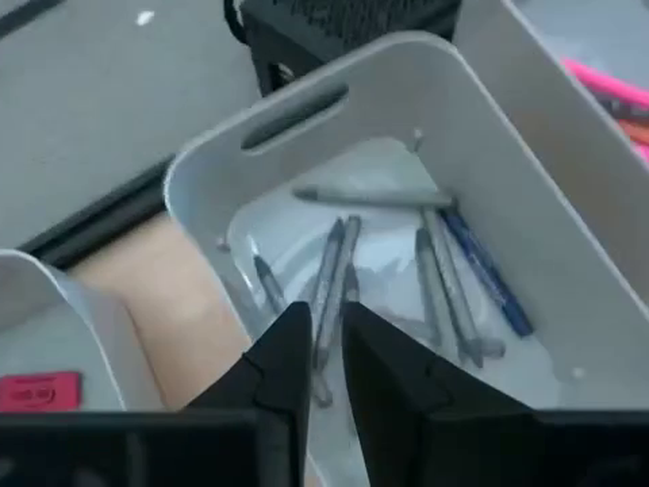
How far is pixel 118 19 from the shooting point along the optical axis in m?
1.228

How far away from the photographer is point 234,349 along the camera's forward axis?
0.781ft

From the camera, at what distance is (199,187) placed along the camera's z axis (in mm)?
196

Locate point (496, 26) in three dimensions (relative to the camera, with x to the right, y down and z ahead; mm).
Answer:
(78, -99, 206)

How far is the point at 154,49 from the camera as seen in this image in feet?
3.949

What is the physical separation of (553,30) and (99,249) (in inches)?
11.91

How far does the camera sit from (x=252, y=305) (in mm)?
235

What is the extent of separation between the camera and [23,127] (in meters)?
1.151

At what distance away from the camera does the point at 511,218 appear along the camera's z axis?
21.0 centimetres

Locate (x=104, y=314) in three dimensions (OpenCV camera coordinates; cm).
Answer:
(-10.7, 3.5, 20.4)

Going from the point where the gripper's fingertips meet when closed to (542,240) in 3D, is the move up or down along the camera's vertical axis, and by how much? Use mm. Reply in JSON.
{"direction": "up", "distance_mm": 22}

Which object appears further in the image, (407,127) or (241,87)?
(241,87)

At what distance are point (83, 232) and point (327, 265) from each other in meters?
0.138

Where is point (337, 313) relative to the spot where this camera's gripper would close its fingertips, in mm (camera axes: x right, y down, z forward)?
(6, 18, 130)

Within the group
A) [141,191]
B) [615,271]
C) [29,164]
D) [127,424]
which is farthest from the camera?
[29,164]

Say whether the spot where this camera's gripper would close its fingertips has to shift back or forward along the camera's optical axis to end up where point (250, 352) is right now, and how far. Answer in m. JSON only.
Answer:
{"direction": "back", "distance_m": 0.033}

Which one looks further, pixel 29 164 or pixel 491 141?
pixel 29 164

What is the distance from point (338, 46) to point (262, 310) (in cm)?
45.1

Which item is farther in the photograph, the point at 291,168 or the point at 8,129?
the point at 8,129

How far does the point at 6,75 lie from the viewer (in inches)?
46.79

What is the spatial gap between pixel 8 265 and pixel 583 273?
0.244 metres

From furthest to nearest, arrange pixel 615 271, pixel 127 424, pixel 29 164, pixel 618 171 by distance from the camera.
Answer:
pixel 29 164 → pixel 618 171 → pixel 615 271 → pixel 127 424

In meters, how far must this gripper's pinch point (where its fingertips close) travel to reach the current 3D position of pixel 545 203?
0.121

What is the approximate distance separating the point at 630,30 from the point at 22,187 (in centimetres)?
130.7

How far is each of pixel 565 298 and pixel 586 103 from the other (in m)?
0.083

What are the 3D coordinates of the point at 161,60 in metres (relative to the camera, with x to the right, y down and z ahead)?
(-0.460, -0.516, 1.196)

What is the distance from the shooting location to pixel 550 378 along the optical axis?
23.6 centimetres
